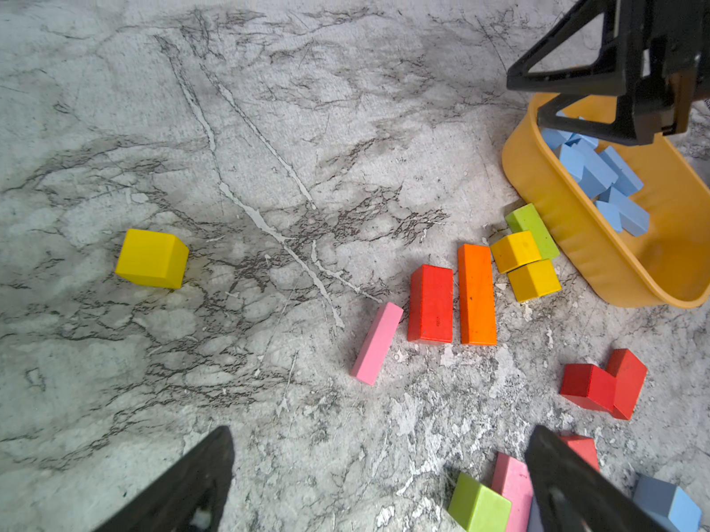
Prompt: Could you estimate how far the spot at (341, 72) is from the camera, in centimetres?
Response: 31.5cm

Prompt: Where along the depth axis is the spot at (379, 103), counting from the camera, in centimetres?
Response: 31.5cm

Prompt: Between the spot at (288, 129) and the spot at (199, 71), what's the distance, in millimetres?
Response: 91mm

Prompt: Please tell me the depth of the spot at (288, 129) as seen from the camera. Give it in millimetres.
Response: 284mm

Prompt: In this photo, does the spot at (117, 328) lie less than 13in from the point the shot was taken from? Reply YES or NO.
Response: YES

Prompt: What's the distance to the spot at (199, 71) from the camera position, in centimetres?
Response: 28.2cm

